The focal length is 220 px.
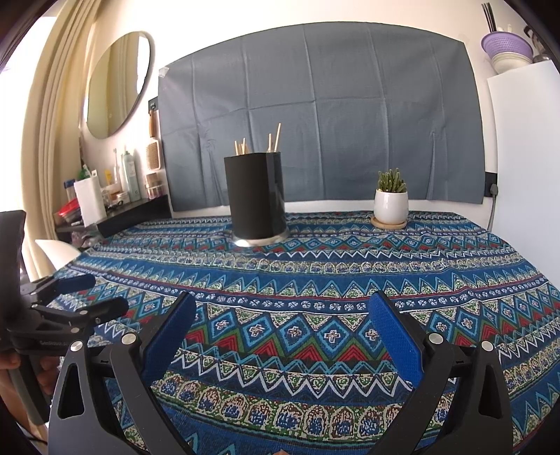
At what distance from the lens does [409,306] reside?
19.0cm

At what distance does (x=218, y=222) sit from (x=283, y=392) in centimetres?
48.1

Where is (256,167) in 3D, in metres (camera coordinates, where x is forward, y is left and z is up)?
(0.347, 0.039, 0.108)

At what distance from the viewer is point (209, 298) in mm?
245

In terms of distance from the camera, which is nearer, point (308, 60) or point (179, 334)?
point (179, 334)

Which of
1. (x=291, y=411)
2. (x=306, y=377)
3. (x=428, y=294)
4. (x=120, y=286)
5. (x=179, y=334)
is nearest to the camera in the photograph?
(x=179, y=334)

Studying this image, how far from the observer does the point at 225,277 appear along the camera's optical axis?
0.287 metres

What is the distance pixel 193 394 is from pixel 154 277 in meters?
0.230

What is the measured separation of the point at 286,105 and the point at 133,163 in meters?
0.674

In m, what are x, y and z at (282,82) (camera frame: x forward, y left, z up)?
(0.537, -0.008, 0.450)

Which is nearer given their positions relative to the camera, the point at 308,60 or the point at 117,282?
the point at 117,282

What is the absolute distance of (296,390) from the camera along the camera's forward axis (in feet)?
0.412

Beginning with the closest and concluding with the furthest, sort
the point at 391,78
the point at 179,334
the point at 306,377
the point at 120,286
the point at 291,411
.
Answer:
the point at 179,334
the point at 291,411
the point at 306,377
the point at 120,286
the point at 391,78

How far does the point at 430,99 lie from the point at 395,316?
703 mm

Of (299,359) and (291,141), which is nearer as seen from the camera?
(299,359)

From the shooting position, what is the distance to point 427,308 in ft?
0.590

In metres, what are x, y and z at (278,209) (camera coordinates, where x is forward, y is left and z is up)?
(0.391, 0.002, 0.043)

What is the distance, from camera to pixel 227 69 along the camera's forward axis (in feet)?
1.803

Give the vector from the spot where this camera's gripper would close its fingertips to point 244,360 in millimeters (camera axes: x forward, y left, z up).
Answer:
(27, 30, -70)

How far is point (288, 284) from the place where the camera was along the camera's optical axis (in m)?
0.264

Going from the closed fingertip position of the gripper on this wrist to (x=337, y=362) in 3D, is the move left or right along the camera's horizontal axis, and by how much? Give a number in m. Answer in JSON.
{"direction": "right", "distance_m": 0.045}

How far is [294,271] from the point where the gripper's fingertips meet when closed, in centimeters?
16.5

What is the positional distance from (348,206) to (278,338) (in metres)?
0.523

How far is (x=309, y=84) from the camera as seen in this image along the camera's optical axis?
523mm

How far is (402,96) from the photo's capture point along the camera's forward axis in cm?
46.6

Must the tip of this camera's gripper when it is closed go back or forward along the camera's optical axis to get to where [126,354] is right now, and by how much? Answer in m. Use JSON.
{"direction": "back", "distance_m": 0.077}

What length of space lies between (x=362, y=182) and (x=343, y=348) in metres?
0.534
